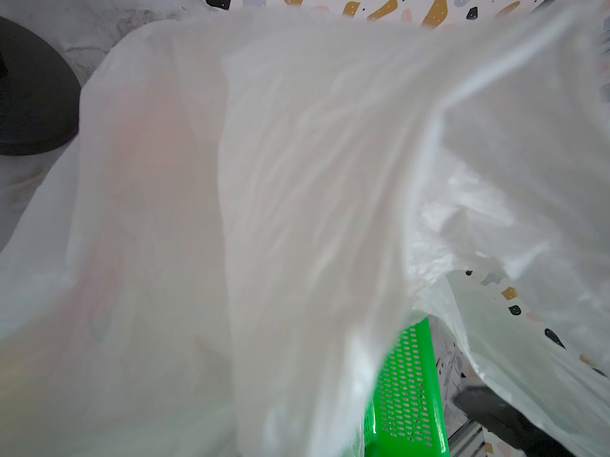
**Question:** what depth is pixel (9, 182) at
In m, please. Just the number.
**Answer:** 0.199

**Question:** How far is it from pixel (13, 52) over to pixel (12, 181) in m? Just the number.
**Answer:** 0.104

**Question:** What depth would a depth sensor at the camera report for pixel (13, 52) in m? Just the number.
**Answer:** 0.208

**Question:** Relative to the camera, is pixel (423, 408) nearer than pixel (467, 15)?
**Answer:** Yes.

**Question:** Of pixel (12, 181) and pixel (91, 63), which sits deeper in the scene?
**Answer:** pixel (91, 63)

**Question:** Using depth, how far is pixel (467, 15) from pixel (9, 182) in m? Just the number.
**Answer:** 0.687

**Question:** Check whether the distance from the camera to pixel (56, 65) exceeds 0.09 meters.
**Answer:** Yes.

